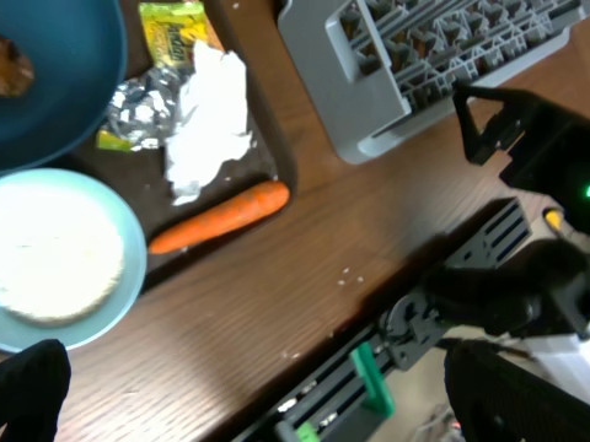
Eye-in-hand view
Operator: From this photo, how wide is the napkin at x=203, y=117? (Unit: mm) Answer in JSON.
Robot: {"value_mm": 65}
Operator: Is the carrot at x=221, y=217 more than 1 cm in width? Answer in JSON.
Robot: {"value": true}
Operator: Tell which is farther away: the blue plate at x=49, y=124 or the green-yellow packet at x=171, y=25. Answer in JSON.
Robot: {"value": "green-yellow packet"}
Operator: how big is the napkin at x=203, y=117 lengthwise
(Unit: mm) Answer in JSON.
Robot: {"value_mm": 129}
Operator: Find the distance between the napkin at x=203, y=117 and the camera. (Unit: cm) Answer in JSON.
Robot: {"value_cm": 32.7}
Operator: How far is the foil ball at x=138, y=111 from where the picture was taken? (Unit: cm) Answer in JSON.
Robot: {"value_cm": 32.8}
